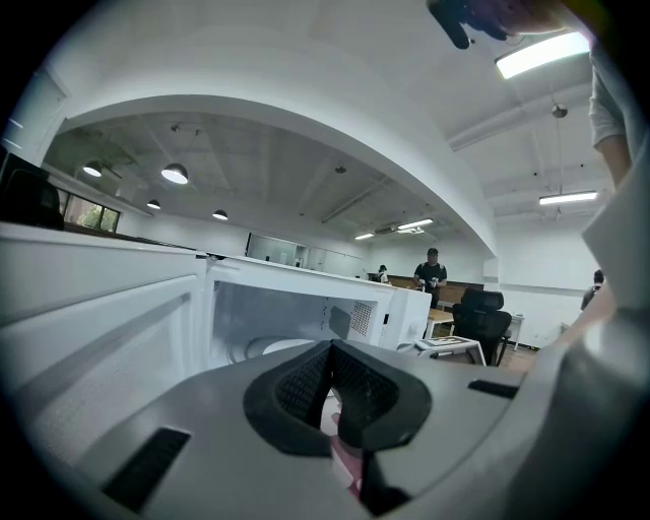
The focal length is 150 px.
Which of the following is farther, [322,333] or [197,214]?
[197,214]

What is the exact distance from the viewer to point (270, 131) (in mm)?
2145

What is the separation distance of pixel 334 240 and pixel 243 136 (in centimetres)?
412.9

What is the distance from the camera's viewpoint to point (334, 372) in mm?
95

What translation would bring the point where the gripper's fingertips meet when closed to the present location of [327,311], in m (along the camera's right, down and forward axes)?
(-0.008, 0.099, 0.353)

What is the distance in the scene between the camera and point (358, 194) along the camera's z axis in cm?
368.2

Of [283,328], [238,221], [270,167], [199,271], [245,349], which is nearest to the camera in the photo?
[199,271]

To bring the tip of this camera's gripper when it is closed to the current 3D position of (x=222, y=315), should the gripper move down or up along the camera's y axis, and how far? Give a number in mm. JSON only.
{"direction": "down", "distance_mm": 82}

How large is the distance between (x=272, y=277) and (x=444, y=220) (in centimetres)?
493.4

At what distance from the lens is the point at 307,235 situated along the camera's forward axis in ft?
17.435

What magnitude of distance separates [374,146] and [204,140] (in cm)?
351.4

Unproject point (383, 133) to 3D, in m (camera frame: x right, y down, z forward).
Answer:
(0.567, -1.308, 1.235)

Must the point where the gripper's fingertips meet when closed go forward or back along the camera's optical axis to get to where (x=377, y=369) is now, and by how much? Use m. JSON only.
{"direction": "back", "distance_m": 0.049}

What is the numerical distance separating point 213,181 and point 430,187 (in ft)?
17.024

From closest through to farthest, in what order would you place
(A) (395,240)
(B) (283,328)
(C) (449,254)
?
(B) (283,328) → (C) (449,254) → (A) (395,240)

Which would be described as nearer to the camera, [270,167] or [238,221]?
[270,167]

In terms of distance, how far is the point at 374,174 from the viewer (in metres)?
2.858

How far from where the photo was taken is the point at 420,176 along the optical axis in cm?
141.2

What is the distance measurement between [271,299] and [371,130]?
166.3 cm

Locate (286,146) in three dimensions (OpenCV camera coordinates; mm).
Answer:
(-784, -2242, 2508)

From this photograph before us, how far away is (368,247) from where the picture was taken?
5.540 metres

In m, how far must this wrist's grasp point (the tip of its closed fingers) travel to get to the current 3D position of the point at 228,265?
0.156

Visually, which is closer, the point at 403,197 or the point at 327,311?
the point at 327,311

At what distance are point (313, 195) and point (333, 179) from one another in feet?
3.178

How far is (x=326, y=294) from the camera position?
23.4cm

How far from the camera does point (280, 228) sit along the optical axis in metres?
5.056

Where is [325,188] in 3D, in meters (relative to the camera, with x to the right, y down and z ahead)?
(-0.049, -1.886, 3.682)
